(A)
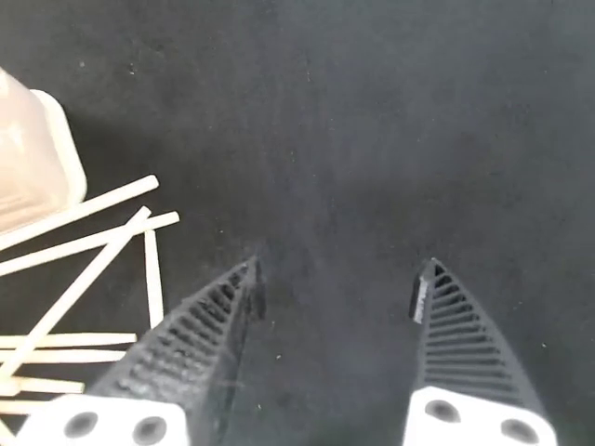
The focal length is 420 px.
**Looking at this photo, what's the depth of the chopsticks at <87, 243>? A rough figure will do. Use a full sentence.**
The distance between the lens and the chopsticks at <87, 243> is 21 cm.

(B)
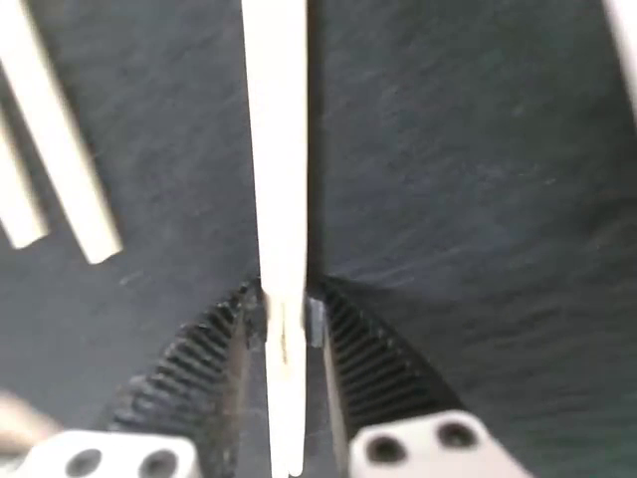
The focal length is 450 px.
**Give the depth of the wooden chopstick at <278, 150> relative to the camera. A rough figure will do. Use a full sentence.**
Seen from the camera, the wooden chopstick at <278, 150> lies at a depth of 10 cm.

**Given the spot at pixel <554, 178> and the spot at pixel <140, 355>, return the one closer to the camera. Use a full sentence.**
Between the spot at pixel <140, 355> and the spot at pixel <554, 178>, the nearer to the camera turns out to be the spot at pixel <554, 178>.

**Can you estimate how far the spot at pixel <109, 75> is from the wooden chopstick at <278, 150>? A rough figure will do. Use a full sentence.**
The wooden chopstick at <278, 150> and the spot at pixel <109, 75> sit about 4 cm from each other.

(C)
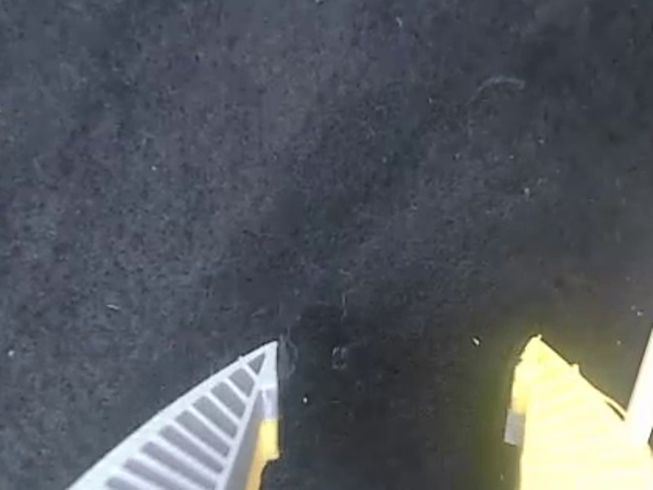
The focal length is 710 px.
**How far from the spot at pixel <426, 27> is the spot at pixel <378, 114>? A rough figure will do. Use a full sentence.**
In the real scene, the spot at pixel <378, 114> and the spot at pixel <426, 27> are separated by 2 cm, point to point.

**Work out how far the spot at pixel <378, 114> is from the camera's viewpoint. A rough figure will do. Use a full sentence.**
The depth of the spot at pixel <378, 114> is 14 cm.

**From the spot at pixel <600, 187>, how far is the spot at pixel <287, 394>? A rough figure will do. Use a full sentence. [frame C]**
A straight line from the spot at pixel <600, 187> to the spot at pixel <287, 394> would be 7 cm long.

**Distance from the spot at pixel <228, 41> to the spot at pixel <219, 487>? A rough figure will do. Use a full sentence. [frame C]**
The estimated distance from the spot at pixel <228, 41> to the spot at pixel <219, 487> is 8 cm.

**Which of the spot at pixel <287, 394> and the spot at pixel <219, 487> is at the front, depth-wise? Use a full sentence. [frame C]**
In the comparison between the spot at pixel <287, 394> and the spot at pixel <219, 487>, the closer to the camera is the spot at pixel <219, 487>.

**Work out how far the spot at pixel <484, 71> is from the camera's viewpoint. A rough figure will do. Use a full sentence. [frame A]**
The spot at pixel <484, 71> has a depth from the camera of 21 cm.

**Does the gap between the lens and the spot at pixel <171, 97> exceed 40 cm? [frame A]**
No.

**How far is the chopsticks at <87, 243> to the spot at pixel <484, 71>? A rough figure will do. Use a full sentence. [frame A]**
As the crow flies, the chopsticks at <87, 243> to the spot at pixel <484, 71> is 22 cm.

